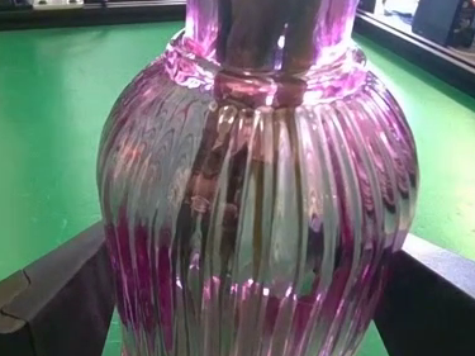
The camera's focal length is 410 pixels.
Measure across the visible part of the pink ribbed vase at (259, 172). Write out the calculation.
Real span: about 6.1 cm
Opposite edges: (96, 172), (418, 172)
Apparent span = 418 - 96 = 322 px
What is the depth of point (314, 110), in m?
0.07
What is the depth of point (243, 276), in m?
0.07
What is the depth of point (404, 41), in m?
0.38
